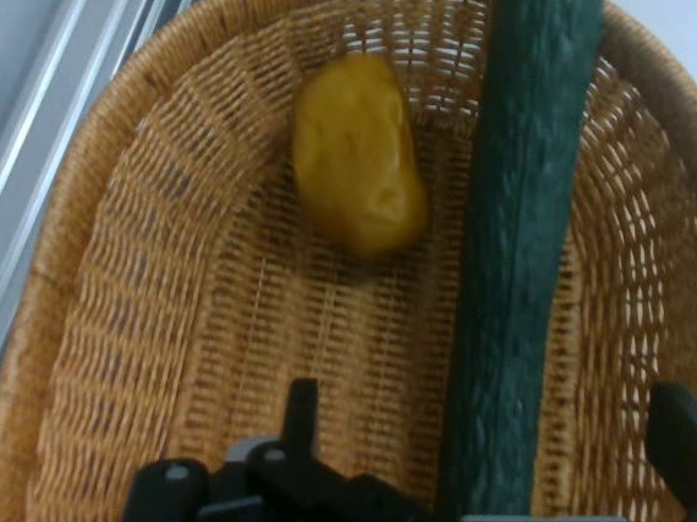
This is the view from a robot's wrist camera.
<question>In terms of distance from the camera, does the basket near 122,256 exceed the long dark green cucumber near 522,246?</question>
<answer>Yes</answer>
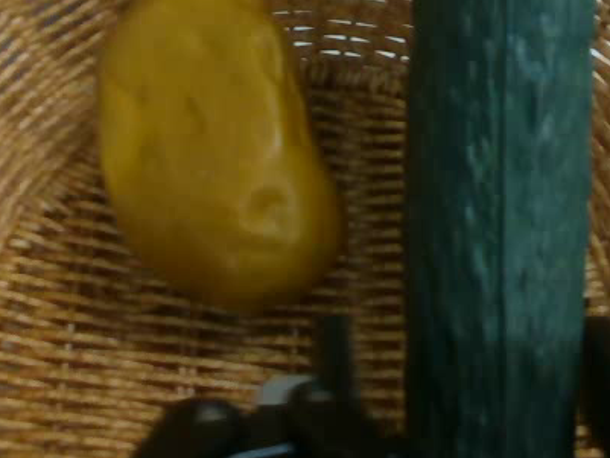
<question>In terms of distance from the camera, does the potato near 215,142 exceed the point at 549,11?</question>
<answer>Yes</answer>
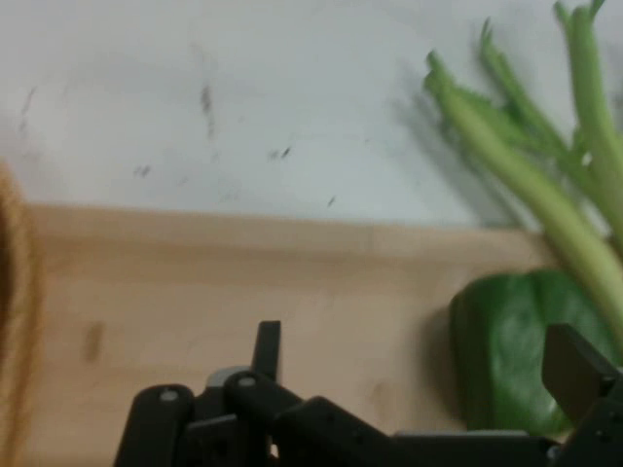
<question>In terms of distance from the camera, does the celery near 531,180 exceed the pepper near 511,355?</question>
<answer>Yes</answer>
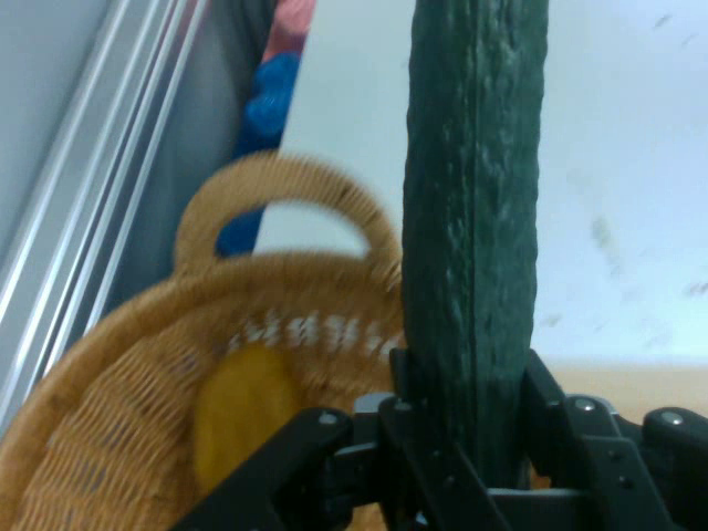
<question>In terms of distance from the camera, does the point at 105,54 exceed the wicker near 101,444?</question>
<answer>Yes</answer>
